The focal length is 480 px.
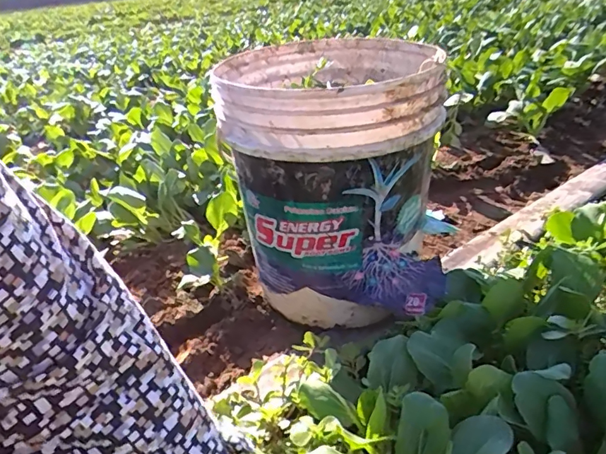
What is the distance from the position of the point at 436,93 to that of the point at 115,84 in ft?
7.01

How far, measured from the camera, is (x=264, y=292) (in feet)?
2.61

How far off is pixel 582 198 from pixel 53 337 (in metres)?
0.96

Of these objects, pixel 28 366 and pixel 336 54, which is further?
pixel 336 54

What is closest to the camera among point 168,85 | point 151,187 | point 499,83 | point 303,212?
point 303,212

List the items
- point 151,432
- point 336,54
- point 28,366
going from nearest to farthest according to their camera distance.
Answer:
1. point 28,366
2. point 151,432
3. point 336,54

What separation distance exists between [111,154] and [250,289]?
610 mm

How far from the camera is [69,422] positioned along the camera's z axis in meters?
0.23

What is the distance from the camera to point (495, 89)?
1.37 metres

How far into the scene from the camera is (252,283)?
0.83 meters

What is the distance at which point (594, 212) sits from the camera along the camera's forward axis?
75.4 centimetres

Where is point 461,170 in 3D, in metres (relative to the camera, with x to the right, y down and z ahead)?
(0.368, -0.131, 1.117)

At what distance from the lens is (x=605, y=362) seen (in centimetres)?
42.5

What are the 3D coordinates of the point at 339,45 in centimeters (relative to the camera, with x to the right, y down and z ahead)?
(6.0, -29.4, 78.0)

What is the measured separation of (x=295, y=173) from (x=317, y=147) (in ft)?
0.15

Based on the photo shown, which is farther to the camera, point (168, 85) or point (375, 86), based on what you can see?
point (168, 85)

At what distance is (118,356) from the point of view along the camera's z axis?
0.24m

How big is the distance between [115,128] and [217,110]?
33.80 inches

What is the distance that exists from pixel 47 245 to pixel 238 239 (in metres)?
0.69

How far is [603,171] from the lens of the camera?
101.3cm

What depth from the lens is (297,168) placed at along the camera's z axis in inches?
22.89

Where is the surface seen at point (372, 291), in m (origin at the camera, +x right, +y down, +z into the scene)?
(0.099, 0.091, 0.681)
